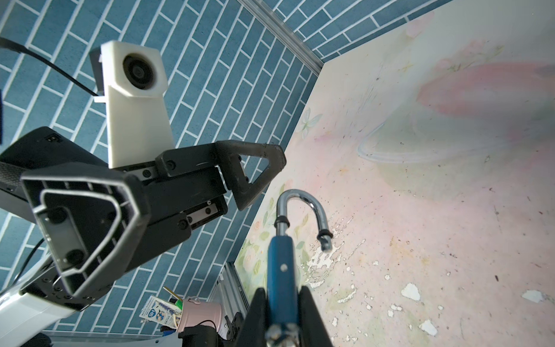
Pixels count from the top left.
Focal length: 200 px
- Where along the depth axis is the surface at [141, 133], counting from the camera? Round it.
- Its depth is about 14 cm.
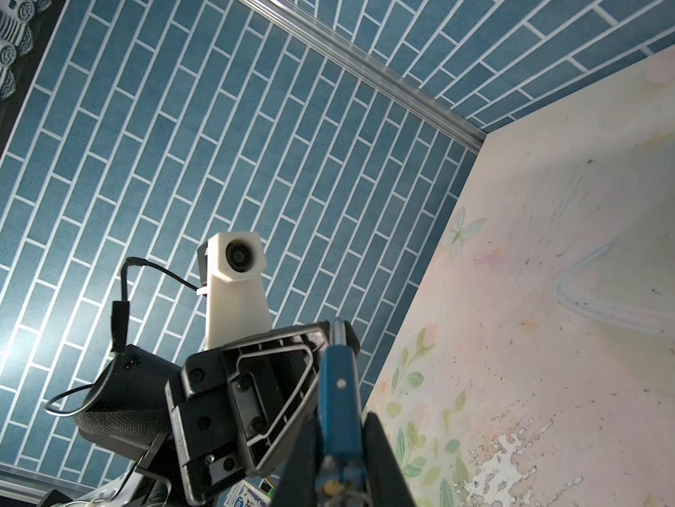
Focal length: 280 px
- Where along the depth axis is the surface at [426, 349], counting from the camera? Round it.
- Its depth is about 51 cm.
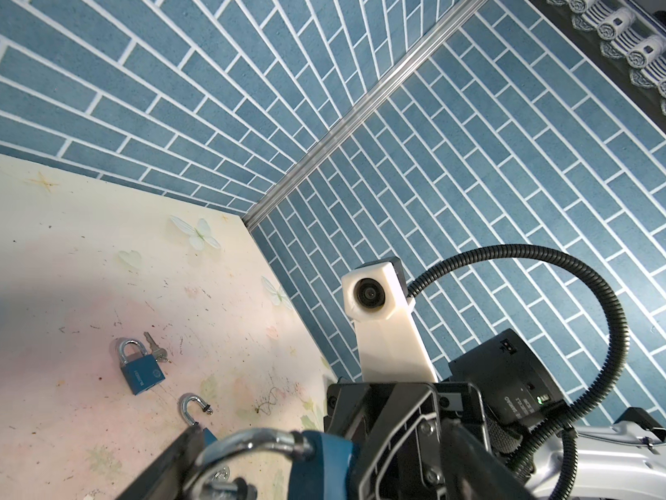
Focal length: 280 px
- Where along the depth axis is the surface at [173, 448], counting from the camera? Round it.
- Its depth is about 8 cm.
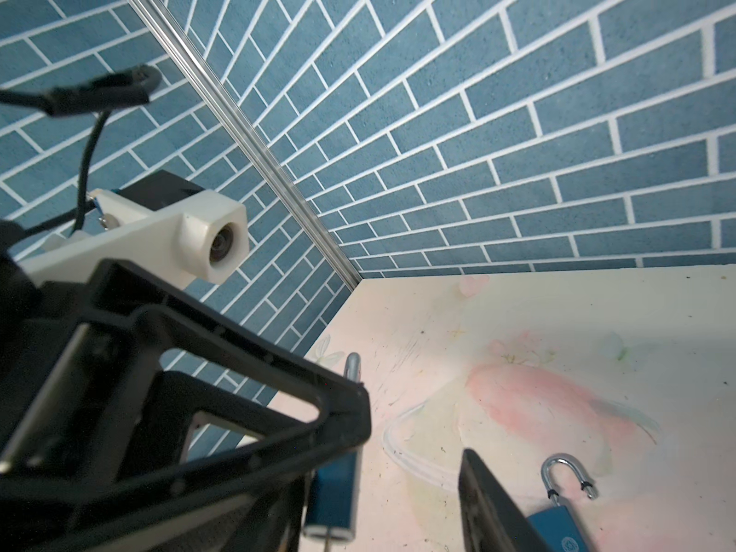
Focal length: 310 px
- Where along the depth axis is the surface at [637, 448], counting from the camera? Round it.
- Its depth is about 24 cm.
